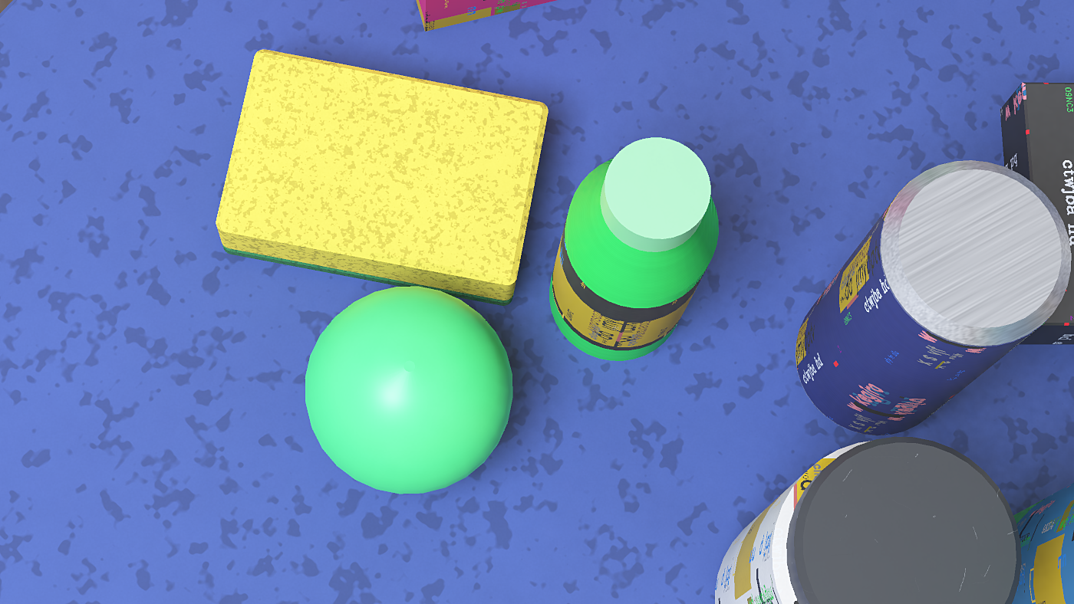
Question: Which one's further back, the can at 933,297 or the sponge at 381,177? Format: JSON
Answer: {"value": "sponge"}

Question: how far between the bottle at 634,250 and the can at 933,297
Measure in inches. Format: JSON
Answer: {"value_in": 3.4}

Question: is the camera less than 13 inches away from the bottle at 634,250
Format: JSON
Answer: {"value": false}

